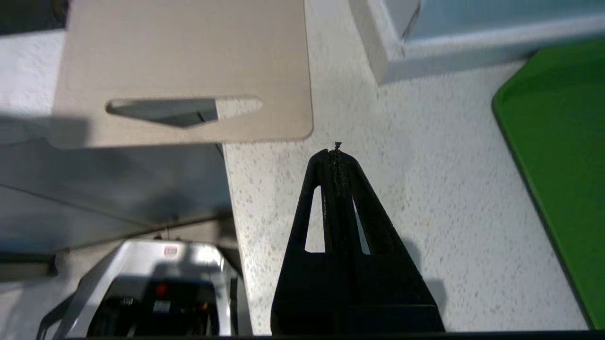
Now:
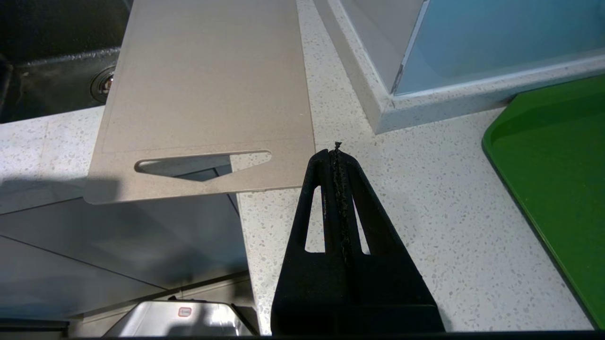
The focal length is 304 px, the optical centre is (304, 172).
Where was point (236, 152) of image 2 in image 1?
[223, 97]
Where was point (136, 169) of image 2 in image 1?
[108, 110]
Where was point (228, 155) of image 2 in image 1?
[213, 100]
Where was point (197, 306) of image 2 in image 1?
[183, 245]
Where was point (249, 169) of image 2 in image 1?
[237, 118]
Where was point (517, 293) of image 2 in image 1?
[505, 261]
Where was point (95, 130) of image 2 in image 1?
[56, 60]
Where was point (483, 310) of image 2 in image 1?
[471, 276]
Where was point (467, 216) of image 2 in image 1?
[467, 180]
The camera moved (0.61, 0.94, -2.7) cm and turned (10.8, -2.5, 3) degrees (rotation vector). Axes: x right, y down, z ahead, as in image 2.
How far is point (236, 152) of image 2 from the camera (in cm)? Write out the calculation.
Same point in image 1: (223, 97)
Lens distortion: small
With the camera's turn undone = (223, 97) rotated by (-10.8, 2.5, -3) degrees = (237, 160)
Shift in y = 160 − 152 = 8 px, too small to triangulate
Depth ≈ 34.0 cm
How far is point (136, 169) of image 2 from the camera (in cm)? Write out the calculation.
Same point in image 1: (108, 110)
Lens distortion: small
With the camera's turn undone = (108, 110) rotated by (-10.8, 2.5, -3) degrees = (128, 178)
Shift in y = 178 − 169 = 9 px, too small to triangulate
Depth ≈ 33.4 cm
